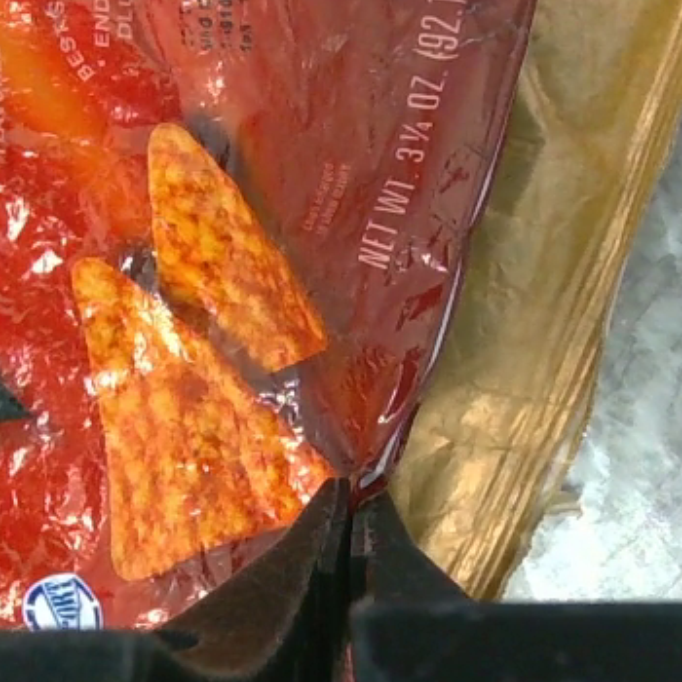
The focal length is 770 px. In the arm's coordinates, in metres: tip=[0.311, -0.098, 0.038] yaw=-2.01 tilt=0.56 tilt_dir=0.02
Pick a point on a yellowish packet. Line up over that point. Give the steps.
Yellowish packet: pixel (597, 314)
Where the gripper would land: (395, 451)
Offset right in the image ≈ 0.039 m
Offset up in the image ≈ 0.033 m
Image right, in the arm's axes = (cos(yaw), sin(yaw)) = (cos(-2.01), sin(-2.01)) = (-0.425, -0.905)
Image up, in the arm's axes = (-sin(yaw), cos(yaw)) = (0.905, -0.425)
Move = offset right · image right + offset up · image up = 0.039 · (-0.425, -0.905) + 0.033 · (0.905, -0.425) = (0.013, -0.049) m
Goal = tip + move = (0.311, -0.098) + (0.013, -0.049) = (0.324, -0.147) m
Length of the move = √(0.013² + (-0.049)²) = 0.051 m
Already lined up (within 0.02 m)? 0.051 ≥ 0.02, so no
